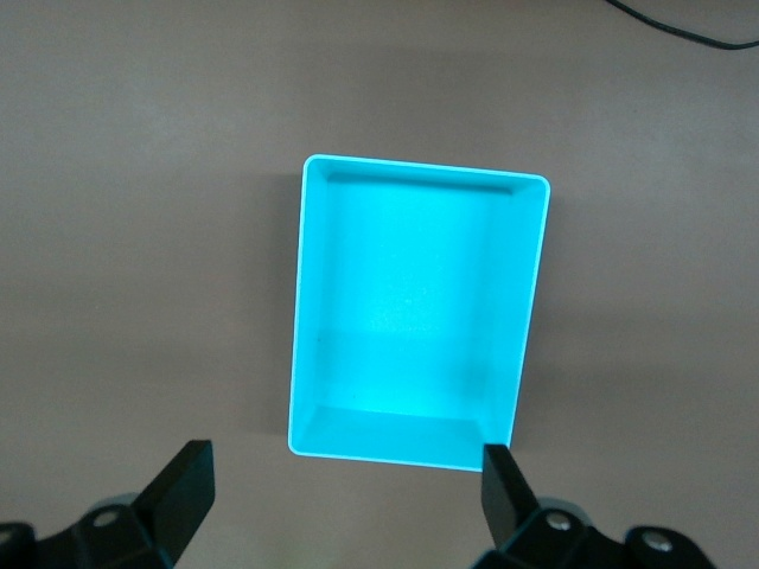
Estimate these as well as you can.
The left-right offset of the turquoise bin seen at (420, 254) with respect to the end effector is 6.0 cm to the right.
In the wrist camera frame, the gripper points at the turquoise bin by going up.
